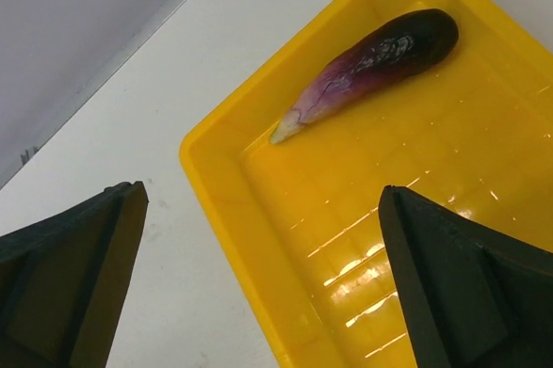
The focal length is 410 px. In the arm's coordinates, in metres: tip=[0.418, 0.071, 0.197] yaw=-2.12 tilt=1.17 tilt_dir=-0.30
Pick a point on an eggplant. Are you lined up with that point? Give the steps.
Eggplant: at (413, 42)
Going straight down, the gripper lands at: (392, 214)
Error right in the picture: about 0.032 m
Error up in the picture: about 0.118 m
Picture right, in the arm's axes = (cos(yaw), sin(yaw)) = (cos(-2.12), sin(-2.12)) = (-0.522, -0.853)
Picture up, in the arm's axes = (-sin(yaw), cos(yaw)) = (0.853, -0.522)
Move = error right * picture right + error up * picture up = 0.032 * (-0.522, -0.853) + 0.118 * (0.853, -0.522) = (0.084, -0.089) m
Goal = tip + move = (0.418, 0.071) + (0.084, -0.089) = (0.502, -0.018) m
Distance to move = sqrt(0.084^2 + (-0.089)^2) = 0.122 m
Lined up (within 0.02 m)? 0.122 >= 0.02, so no
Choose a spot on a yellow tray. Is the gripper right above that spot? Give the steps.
Yellow tray: at (491, 133)
Going straight down, the gripper lands at: (392, 214)
Error right in the picture: about 0.073 m
Error up in the picture: about 0.055 m
Picture right, in the arm's axes = (cos(yaw), sin(yaw)) = (cos(-2.12), sin(-2.12)) = (-0.522, -0.853)
Picture up, in the arm's axes = (-sin(yaw), cos(yaw)) = (0.853, -0.522)
Move = error right * picture right + error up * picture up = 0.073 * (-0.522, -0.853) + 0.055 * (0.853, -0.522) = (0.009, -0.091) m
Goal = tip + move = (0.418, 0.071) + (0.009, -0.091) = (0.427, -0.020) m
Distance to move = sqrt(0.009^2 + (-0.091)^2) = 0.091 m
Lined up (within 0.02 m)? 0.091 >= 0.02, so no
